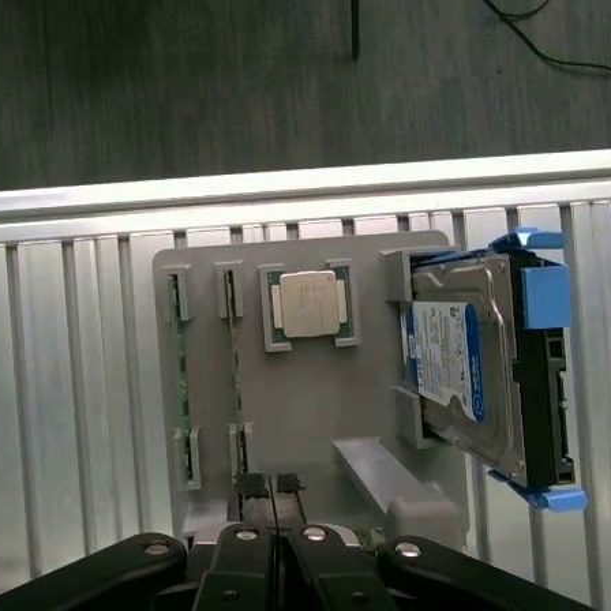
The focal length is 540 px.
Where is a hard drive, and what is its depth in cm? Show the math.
Pixel: (486, 314)
Opposite edges: (485, 251), (491, 466)
Span in the image = sqrt((491 - 485)^2 + (466 - 251)^2) = 215 px
True span: about 10.2 cm
Distance = focal length * true span / span in the image = 540 * 10.2 / 215 = 25.6 cm
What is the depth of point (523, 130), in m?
1.27
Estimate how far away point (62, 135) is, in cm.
122.2
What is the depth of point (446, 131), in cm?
126.2
